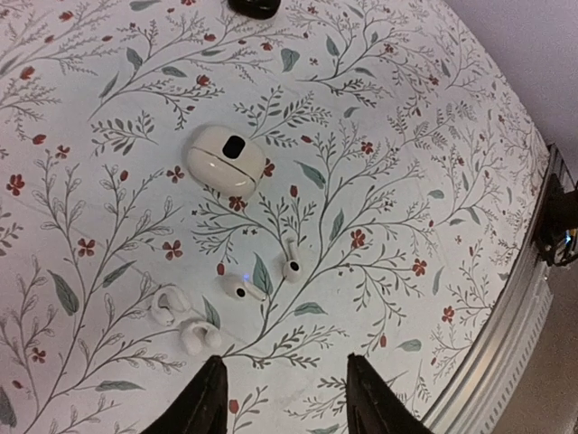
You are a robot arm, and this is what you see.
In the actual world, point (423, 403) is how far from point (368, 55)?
Approximately 37.3cm

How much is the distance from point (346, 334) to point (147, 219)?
Approximately 17.2cm

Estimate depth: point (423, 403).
Approximately 23.7cm

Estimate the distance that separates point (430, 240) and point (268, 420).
Approximately 21.7cm

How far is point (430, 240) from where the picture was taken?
Approximately 28.0cm

